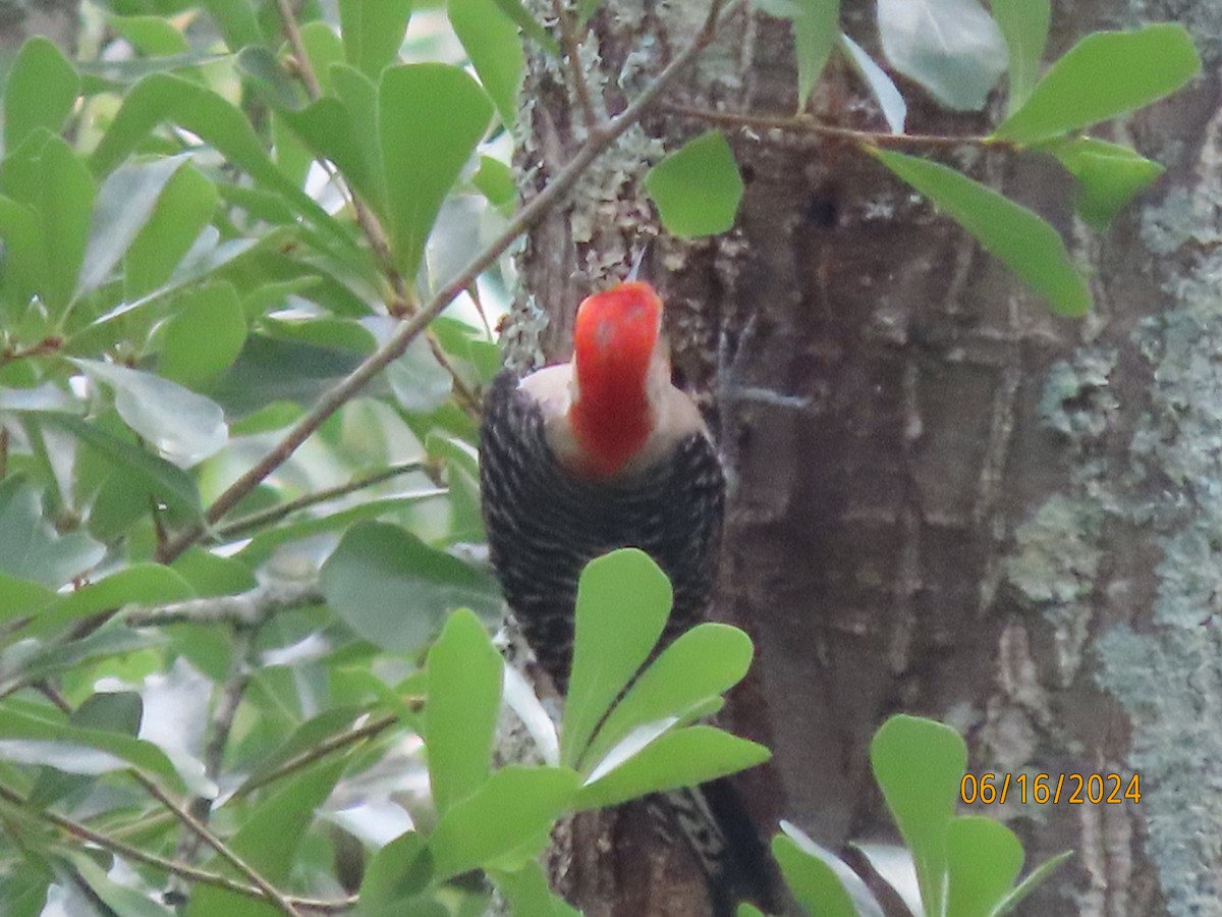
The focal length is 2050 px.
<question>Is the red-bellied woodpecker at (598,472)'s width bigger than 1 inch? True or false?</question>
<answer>true</answer>
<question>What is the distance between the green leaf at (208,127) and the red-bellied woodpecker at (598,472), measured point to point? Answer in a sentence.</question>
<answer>I'd say 6.6 inches.</answer>
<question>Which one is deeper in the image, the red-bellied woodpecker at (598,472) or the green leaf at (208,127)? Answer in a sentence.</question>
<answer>That's the red-bellied woodpecker.</answer>
